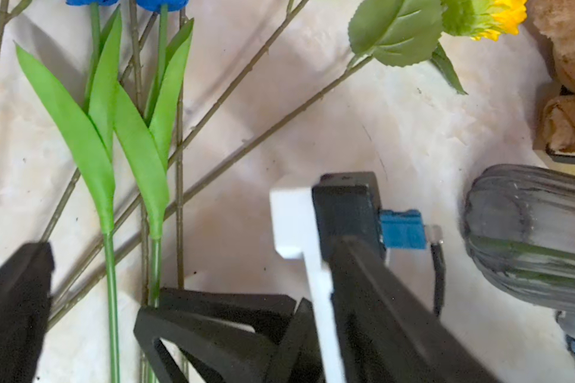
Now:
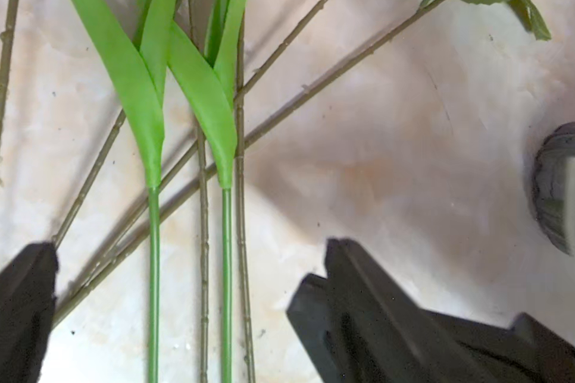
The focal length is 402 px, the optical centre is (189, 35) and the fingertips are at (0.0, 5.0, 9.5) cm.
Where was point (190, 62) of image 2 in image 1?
[130, 124]
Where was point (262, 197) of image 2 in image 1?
[205, 246]
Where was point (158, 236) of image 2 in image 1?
[114, 277]
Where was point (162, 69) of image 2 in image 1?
[109, 131]
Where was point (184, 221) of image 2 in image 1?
[127, 272]
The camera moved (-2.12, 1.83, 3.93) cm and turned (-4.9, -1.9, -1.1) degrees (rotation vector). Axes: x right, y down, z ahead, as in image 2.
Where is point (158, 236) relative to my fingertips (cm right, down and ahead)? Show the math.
In image 1: (114, 277)
Lens distortion: small
With the camera's turn undone = (114, 277) rotated by (4.9, 1.9, 1.1) degrees = (127, 230)
Parallax in x = 127 - 158 = -31 px
Pixels from centre = 127 - 189 = -62 px
Depth = (focal length · move right - pixels from centre · move ahead) / parallax = (402 · (-2.12) - (-62) · 3.93) / (-31) = (-852.24 - (-243.66)) / (-31) = -608.58 / (-31) = 19.6 cm
Right of the camera ≈ -1.5 cm
Down from the camera ≈ 9.2 cm
Offset = (right, down, depth) - fingertips = (-1.5, 9.2, 19.6) - (0.0, 5.0, 9.5) = (-1.5, 4.2, 10.1) cm
Between the fingers? no
